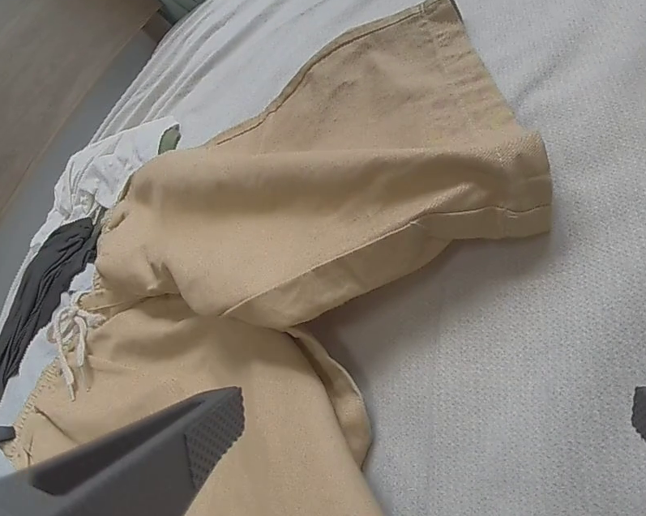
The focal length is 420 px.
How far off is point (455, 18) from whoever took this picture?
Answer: roughly 10 inches
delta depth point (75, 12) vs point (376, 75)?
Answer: roughly 31 inches
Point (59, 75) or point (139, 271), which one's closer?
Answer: point (139, 271)
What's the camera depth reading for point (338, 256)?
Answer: roughly 7 inches
